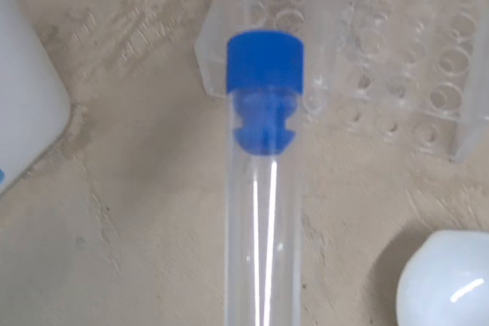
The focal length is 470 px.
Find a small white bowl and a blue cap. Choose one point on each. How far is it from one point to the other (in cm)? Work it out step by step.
Small white bowl: at (482, 302), depth ≈ 19.5 cm
Blue cap: at (265, 54), depth ≈ 9.3 cm
Difference across the image ≈ 10.9 cm
Depth difference = 19.5 − 9.3 = 10.2 cm
Straight-line distance = √(difference across the image² + depth difference²) = √(10.9² + 10.2²) = 14.9 cm
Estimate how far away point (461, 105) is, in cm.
23.8
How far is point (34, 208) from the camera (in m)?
0.232
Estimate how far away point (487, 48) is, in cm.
25.1
